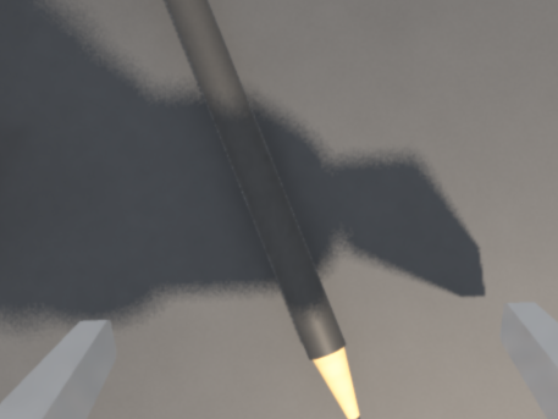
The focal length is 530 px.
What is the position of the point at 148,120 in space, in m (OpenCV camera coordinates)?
(-0.035, -0.024, 0.143)

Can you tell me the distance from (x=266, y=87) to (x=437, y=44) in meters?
0.047

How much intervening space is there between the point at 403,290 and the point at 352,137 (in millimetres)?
42

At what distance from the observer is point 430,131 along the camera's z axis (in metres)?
0.139

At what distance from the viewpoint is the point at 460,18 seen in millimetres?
140

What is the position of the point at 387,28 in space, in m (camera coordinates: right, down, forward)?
(0.029, -0.048, 0.141)

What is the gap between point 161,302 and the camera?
14.0 centimetres

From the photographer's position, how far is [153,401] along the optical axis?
0.454 ft

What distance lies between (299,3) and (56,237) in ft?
0.294

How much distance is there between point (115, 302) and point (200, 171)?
0.136 ft

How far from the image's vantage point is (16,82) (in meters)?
0.145

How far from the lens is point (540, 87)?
138 mm

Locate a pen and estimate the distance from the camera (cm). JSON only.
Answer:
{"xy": [254, 169], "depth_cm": 13.0}

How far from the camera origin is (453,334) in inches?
5.34

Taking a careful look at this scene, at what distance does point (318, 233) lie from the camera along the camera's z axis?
0.139 metres
